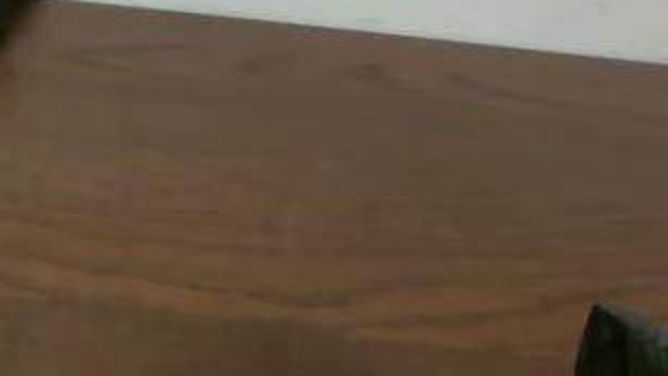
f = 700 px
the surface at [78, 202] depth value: 36.8 centimetres.
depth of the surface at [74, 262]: 33.2 centimetres.
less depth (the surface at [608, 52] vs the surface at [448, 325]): The surface at [448, 325].
